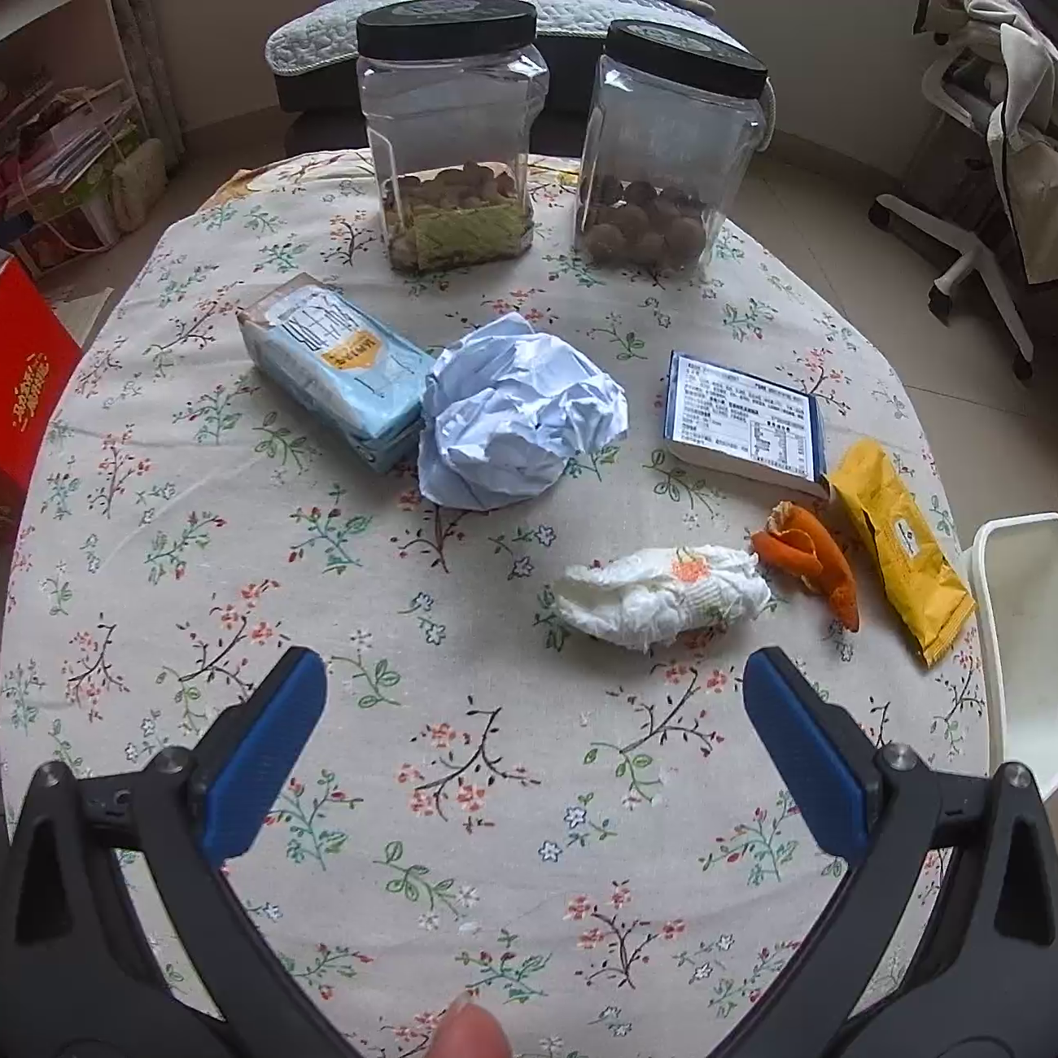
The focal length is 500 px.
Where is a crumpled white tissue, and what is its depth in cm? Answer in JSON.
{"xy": [661, 596], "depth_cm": 18.6}
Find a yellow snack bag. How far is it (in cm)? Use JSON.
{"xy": [901, 546], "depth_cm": 22.6}
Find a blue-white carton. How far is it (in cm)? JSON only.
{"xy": [746, 424], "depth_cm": 23.4}
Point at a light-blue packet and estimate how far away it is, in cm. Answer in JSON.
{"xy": [331, 367], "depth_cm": 20.8}
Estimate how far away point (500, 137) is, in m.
0.21
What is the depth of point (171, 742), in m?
0.17
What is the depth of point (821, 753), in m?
0.07
